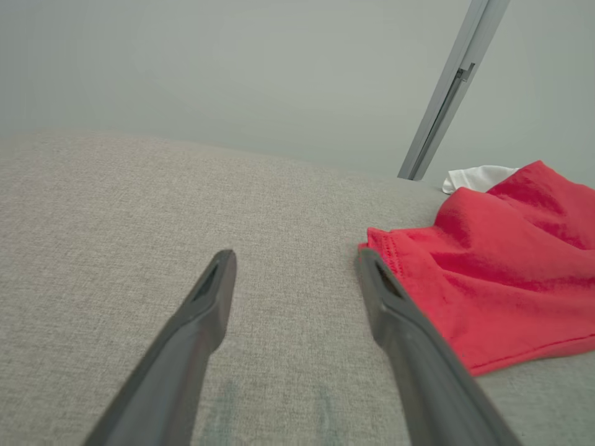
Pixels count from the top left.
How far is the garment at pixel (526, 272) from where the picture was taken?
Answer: 0.218 metres
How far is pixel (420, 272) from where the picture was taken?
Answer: 0.194 metres
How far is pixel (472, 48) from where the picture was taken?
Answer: 0.577 metres
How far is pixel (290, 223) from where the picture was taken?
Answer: 0.262 metres
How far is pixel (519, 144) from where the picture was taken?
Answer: 0.678 metres
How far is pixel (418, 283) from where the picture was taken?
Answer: 0.191 metres
